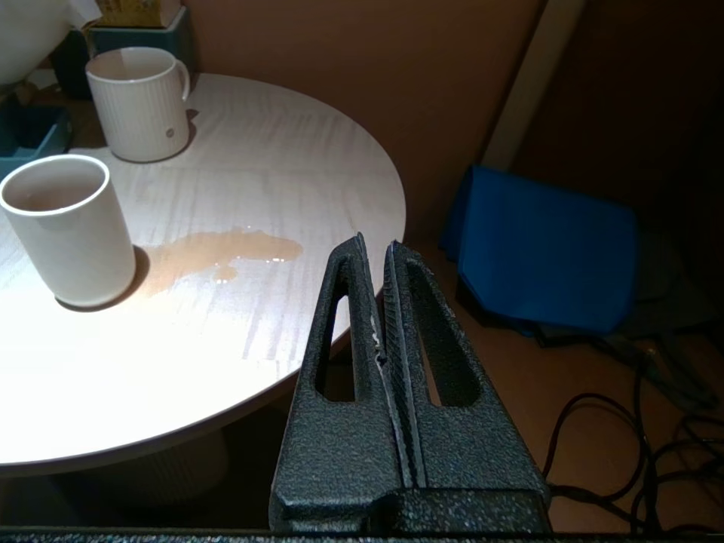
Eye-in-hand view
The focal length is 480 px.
Looking through the camera, the cup at <57, 194> is about 371 millimetres away.
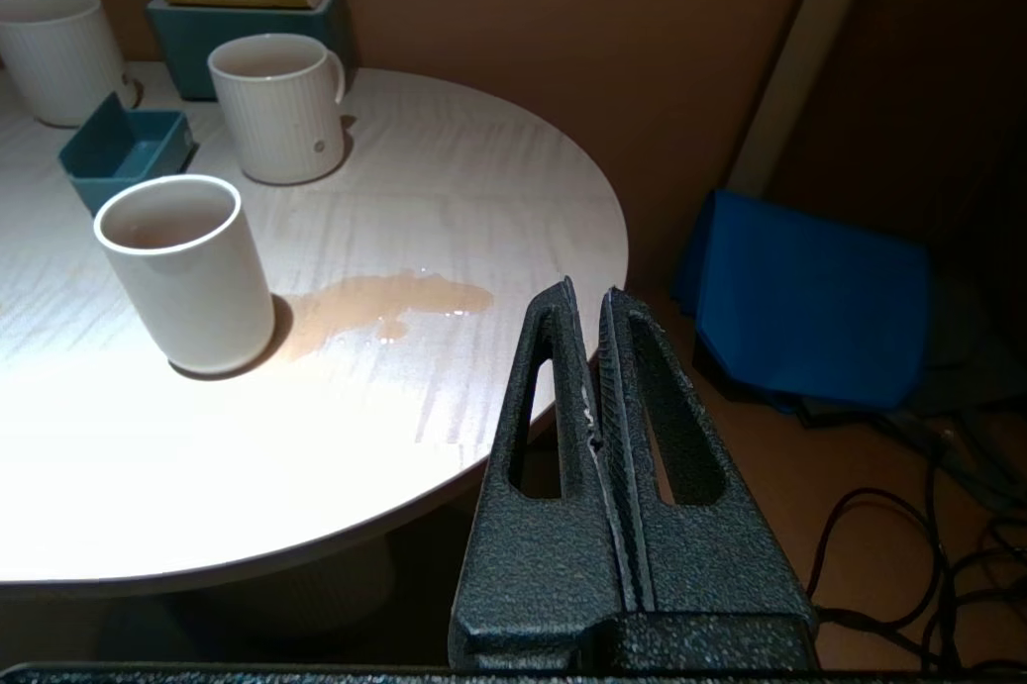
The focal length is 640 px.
Looking through the camera, the cup at <170, 225> is about 372 millimetres away.
